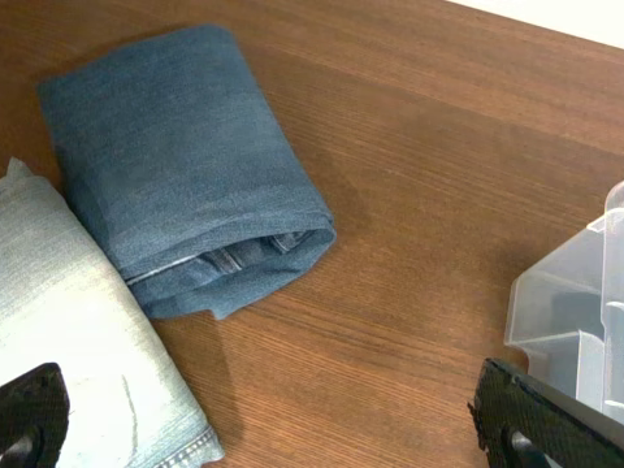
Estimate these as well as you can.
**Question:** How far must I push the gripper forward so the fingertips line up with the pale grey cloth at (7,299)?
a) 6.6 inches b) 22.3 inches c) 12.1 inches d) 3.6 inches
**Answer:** a)

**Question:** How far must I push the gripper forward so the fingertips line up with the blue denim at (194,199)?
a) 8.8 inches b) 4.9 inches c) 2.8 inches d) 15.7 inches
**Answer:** a)

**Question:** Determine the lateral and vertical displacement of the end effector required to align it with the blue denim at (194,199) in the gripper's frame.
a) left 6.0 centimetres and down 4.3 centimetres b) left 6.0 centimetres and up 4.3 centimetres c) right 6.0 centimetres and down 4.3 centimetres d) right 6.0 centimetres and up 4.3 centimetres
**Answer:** a)

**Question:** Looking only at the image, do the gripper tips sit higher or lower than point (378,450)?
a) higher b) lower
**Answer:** a)

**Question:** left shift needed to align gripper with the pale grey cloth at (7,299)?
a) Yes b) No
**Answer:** a)

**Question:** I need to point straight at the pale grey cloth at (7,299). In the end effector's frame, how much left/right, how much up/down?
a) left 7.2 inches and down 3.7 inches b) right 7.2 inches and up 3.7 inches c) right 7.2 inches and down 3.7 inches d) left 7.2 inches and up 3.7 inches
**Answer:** a)

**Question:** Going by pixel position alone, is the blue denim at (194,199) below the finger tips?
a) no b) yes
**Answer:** a)

